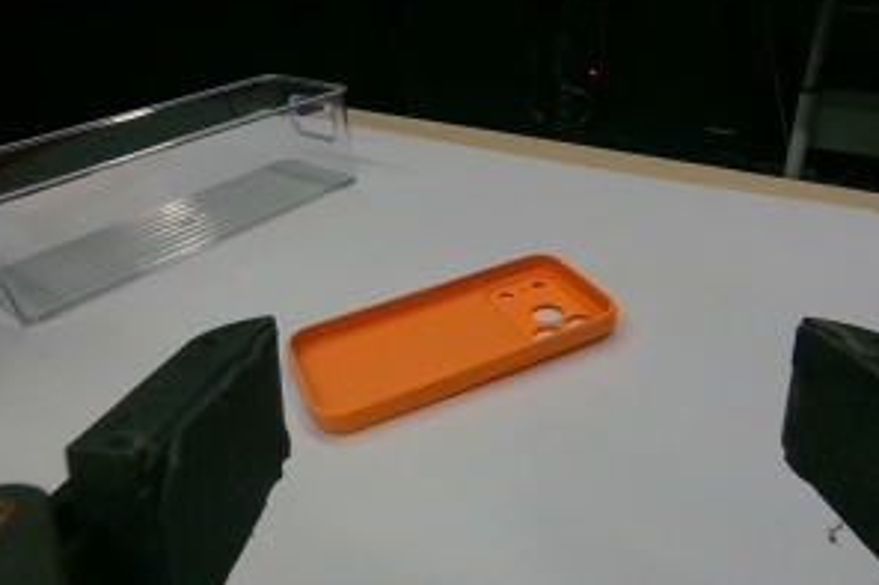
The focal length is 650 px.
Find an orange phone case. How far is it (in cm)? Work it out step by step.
Position in the image: (452, 340)
Opposite edges: (300, 389), (601, 288)
Apparent size = √((601 - 300)² + (389 - 288)²) = 317 px
Real size ≈ 15.5 cm
Depth = focal length · real size / apparent size = 650 · 15.5 / 317 = 31.8 cm
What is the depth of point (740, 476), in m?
0.237
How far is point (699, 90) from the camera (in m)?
1.840
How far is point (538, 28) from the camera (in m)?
1.747
